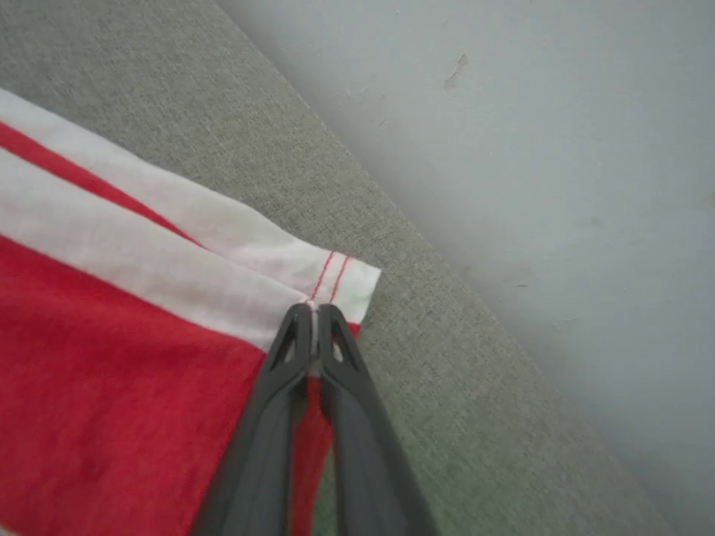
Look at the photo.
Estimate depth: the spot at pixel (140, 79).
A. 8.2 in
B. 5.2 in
B
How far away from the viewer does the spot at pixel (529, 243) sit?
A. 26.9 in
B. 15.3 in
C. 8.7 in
C
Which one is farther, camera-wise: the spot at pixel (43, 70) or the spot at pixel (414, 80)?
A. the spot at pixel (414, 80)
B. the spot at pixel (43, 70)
A
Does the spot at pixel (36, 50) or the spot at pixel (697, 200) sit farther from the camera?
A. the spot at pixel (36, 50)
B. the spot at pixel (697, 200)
B
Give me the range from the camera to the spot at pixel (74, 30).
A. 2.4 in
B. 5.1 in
B
